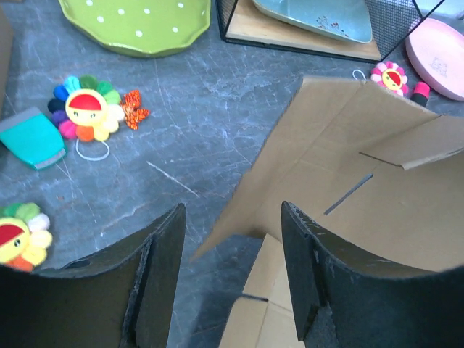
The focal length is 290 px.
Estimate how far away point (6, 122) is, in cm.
25.8
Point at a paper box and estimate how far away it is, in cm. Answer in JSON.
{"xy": [363, 159], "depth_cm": 20.9}
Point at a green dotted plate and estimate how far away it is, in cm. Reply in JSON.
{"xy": [135, 28], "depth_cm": 35.9}
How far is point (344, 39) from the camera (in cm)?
44.9
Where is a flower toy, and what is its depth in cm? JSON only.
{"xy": [387, 74], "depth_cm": 47.3}
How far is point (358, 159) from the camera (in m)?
0.21
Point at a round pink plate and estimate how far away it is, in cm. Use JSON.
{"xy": [433, 45], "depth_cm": 57.4}
